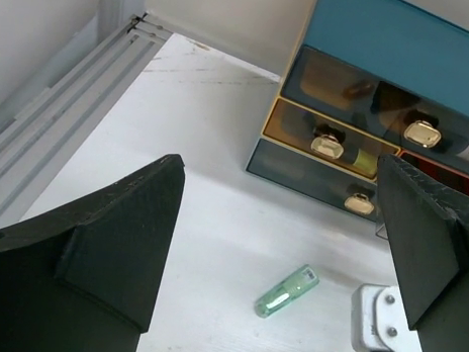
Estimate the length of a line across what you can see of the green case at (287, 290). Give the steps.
Actual size: about 8.5 cm
Edges: (255, 312), (315, 272)
Size in pixels = sqrt((315 - 255)^2 + (312 - 272)^2) = 72 px
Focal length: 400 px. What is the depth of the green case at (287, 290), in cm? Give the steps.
Depth = focal length * actual size / size in pixels = 400 * 8.5 / 72 = 47.2 cm
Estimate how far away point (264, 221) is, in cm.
52.2
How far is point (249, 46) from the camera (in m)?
0.76
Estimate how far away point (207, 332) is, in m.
0.41
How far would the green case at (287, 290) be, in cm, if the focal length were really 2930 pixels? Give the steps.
Depth = focal length * actual size / size in pixels = 2930 * 8.5 / 72 = 345.9 cm
